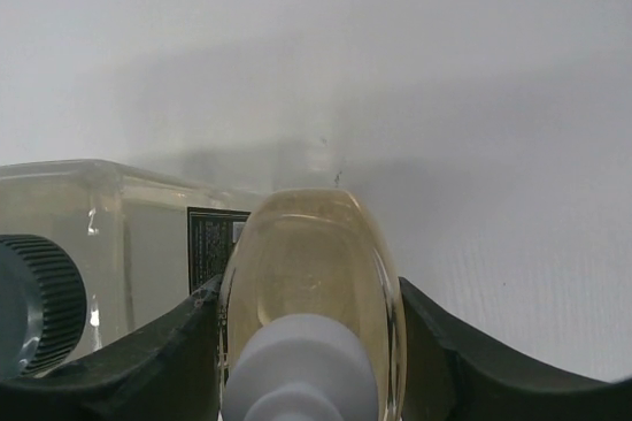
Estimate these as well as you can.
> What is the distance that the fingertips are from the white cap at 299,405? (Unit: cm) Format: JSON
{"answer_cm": 6.6}
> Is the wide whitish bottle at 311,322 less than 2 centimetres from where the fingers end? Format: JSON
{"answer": false}
